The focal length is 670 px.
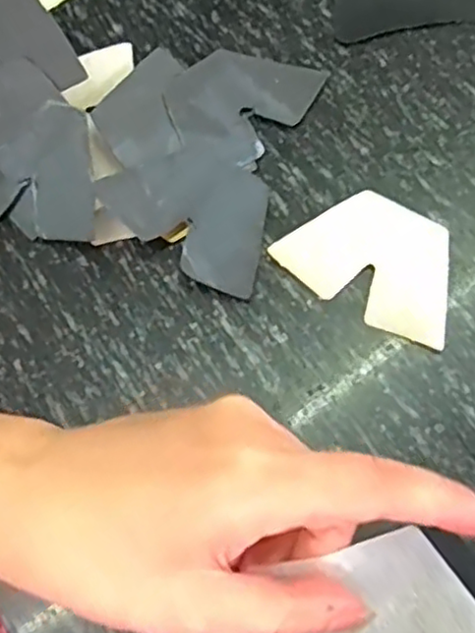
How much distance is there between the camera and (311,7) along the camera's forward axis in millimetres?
347

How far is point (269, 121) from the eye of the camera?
0.325 meters

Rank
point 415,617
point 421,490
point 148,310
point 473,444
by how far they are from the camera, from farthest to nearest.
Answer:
point 148,310 → point 473,444 → point 415,617 → point 421,490

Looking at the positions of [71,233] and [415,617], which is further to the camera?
[71,233]

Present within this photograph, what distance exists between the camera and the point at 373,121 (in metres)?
0.321

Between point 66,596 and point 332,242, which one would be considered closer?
point 66,596

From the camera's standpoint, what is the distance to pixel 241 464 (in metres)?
0.183

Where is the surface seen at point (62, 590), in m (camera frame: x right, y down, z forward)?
(-0.049, 0.077, 0.196)

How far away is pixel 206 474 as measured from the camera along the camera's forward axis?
7.22 inches

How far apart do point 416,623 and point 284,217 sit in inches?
6.79

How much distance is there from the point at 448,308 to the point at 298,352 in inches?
2.66

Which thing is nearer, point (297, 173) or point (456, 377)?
point (456, 377)

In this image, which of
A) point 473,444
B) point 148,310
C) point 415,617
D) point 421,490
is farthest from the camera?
point 148,310

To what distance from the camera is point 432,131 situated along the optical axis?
31.7 cm

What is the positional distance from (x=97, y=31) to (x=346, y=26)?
13.3 cm

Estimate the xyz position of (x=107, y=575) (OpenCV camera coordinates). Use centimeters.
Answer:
(-3.6, 7.1, 19.2)

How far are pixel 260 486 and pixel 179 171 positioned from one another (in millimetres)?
174

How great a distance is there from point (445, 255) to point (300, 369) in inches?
3.26

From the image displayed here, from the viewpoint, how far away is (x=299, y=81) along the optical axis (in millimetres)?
331

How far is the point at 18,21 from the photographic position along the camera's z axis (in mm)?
289

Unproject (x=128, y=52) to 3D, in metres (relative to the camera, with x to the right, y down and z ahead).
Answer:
(-0.056, -0.136, 0.339)

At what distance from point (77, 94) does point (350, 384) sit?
0.187 meters

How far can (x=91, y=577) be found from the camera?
0.632 feet
